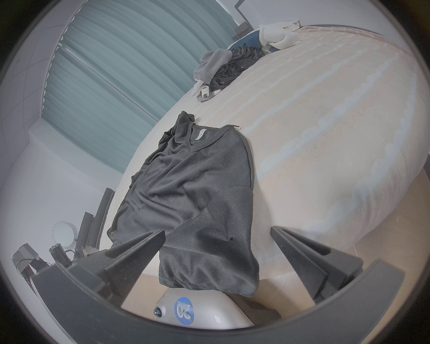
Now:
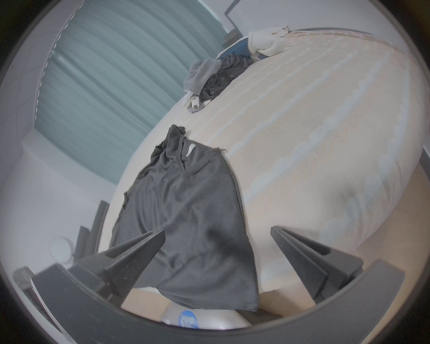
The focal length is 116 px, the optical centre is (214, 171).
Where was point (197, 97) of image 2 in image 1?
[207, 86]
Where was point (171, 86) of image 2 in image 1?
[180, 77]
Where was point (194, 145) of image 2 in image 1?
[205, 129]
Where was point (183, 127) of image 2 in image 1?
[193, 115]
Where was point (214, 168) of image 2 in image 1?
[223, 150]
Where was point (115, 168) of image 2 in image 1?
[122, 157]
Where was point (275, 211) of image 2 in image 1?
[284, 189]
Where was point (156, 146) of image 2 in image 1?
[165, 132]
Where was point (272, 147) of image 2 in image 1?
[282, 131]
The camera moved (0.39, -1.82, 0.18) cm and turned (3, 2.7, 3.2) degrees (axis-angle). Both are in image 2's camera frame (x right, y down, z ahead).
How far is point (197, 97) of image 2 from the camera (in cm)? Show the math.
Same point in image 1: (207, 86)
Lens distortion: too large to triangulate
Depth: about 36.5 cm
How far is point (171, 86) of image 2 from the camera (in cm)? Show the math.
Same point in image 1: (180, 77)
Lens distortion: too large to triangulate
Depth: about 125.1 cm
